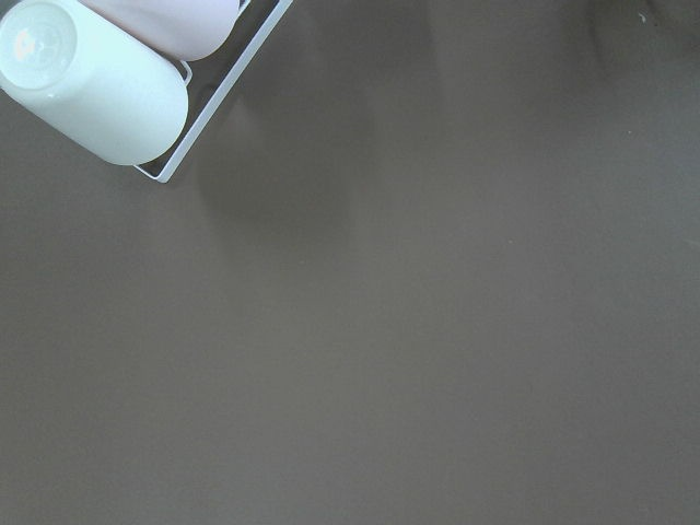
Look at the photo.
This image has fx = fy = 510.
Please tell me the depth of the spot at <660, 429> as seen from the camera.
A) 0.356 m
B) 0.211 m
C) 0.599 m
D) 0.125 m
A

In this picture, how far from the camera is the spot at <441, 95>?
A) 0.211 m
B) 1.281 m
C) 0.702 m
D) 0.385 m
D

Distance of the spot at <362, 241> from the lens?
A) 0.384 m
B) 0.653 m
A

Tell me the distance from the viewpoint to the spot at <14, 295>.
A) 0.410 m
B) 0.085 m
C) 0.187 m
A

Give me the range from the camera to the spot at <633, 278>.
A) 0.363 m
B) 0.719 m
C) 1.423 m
A

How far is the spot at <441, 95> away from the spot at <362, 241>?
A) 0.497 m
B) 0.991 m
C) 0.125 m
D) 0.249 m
C

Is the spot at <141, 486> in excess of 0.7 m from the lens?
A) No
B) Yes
A

